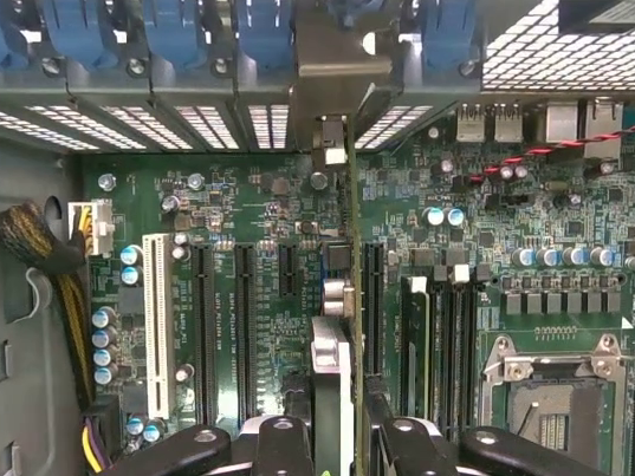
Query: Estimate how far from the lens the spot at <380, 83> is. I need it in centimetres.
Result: 11.6 centimetres
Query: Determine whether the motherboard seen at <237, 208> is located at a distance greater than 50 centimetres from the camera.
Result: No
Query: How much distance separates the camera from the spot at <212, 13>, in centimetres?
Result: 11.0 centimetres
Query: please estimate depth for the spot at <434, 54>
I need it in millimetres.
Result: 109 millimetres
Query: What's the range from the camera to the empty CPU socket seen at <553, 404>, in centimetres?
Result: 23.7 centimetres
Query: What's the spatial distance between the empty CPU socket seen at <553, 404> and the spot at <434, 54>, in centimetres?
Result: 20.4 centimetres
